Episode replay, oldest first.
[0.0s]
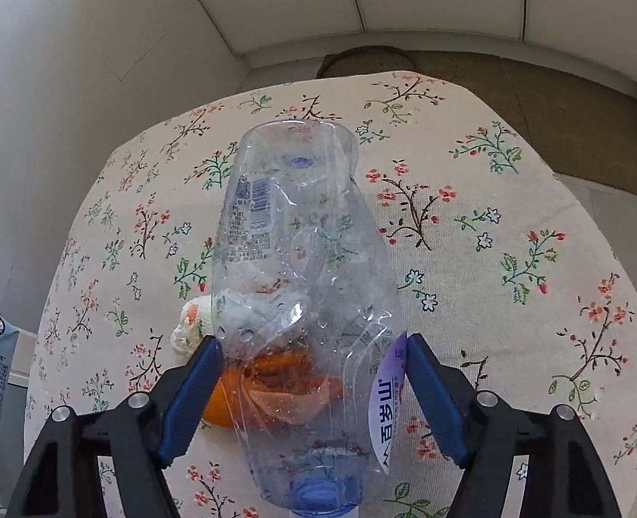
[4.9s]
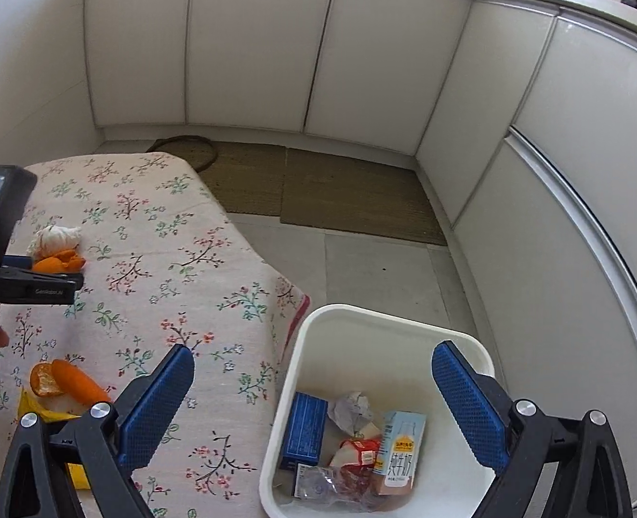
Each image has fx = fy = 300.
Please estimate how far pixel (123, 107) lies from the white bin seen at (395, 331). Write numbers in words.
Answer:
forty-three inches
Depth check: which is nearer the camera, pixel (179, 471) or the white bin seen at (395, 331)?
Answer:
pixel (179, 471)
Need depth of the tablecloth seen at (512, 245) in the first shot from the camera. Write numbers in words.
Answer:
five inches
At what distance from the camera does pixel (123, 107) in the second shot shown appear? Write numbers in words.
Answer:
thirty-one inches
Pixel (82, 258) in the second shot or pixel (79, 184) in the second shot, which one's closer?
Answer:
pixel (82, 258) in the second shot
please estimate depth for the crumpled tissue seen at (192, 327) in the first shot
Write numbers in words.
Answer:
six inches
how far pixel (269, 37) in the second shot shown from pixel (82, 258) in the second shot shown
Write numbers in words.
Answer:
thirty inches
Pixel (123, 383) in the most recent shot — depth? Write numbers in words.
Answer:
eight inches
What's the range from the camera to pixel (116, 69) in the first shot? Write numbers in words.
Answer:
sixteen inches
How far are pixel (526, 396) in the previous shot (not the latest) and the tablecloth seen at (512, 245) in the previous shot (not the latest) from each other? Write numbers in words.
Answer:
three inches
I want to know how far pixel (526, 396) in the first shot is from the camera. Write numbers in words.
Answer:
four inches
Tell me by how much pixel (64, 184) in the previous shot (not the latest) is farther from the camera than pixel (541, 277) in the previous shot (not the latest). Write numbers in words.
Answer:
ten inches
